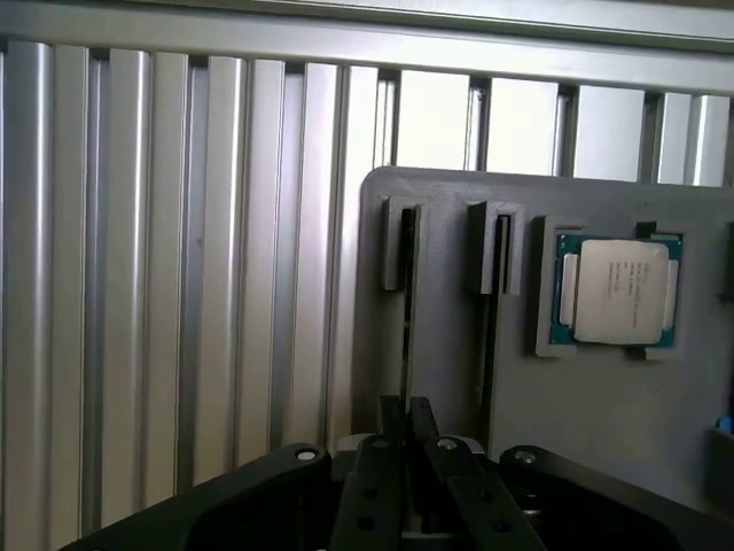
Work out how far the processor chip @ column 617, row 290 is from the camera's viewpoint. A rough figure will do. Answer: 0.18 meters.
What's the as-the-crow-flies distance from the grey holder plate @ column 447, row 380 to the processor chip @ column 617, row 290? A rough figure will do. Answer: 0.08 meters.
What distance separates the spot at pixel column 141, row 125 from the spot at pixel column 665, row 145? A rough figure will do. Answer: 0.23 meters.
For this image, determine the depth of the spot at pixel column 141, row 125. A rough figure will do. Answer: 0.19 meters.
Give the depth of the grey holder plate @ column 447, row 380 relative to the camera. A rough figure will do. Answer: 0.19 meters.
